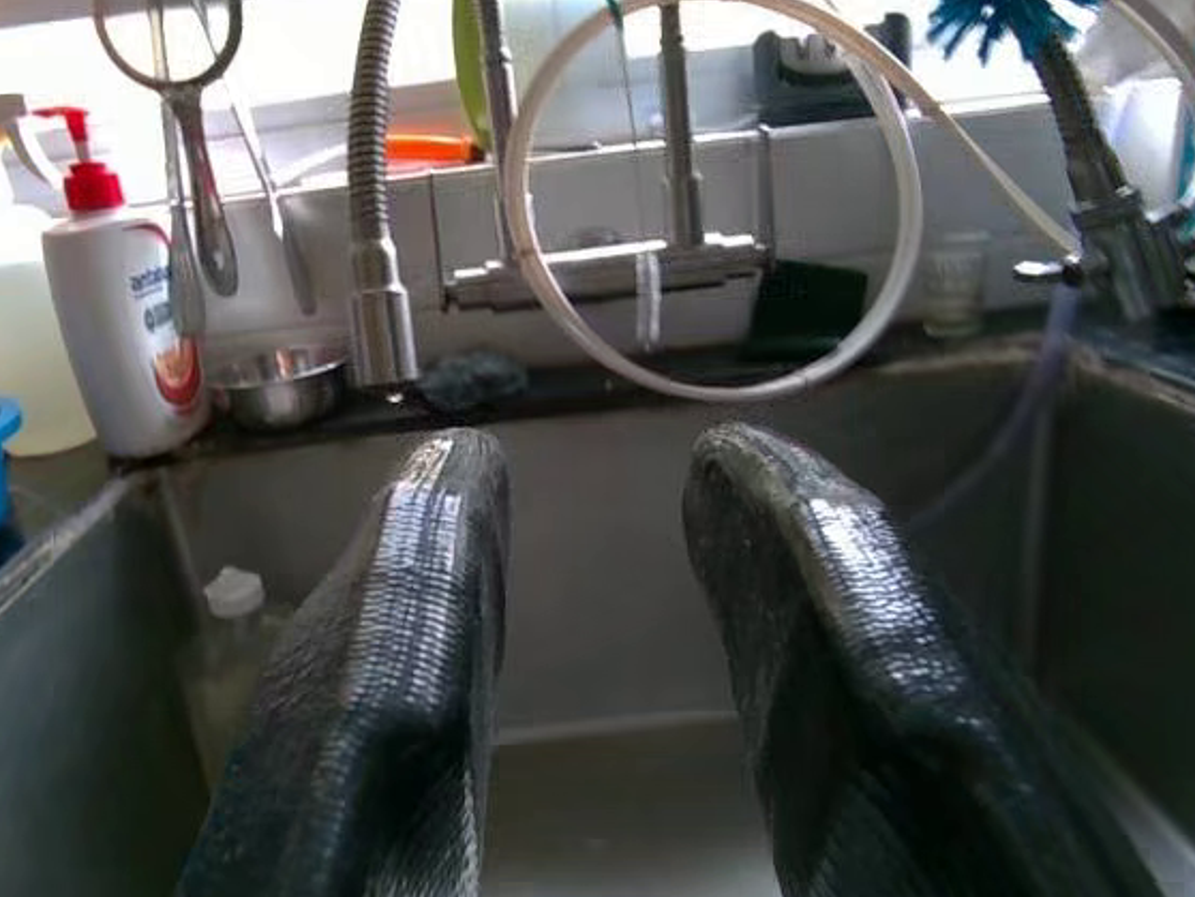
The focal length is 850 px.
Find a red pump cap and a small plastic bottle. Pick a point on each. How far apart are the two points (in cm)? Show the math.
Red pump cap: pixel (93, 187), depth ≈ 45.9 cm
Small plastic bottle: pixel (221, 664), depth ≈ 46.7 cm
Difference in the image plane ≈ 27.0 cm
Depth difference = 46.7 - 45.9 = 0.8 cm
Total distance = √(difference in the image plane² + depth difference²) = √(27.0² + 0.8²) = 27.0 cm
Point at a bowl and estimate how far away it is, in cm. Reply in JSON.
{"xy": [279, 390], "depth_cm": 48.7}
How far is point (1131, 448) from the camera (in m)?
0.426
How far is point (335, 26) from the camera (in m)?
0.512
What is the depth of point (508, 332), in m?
0.512
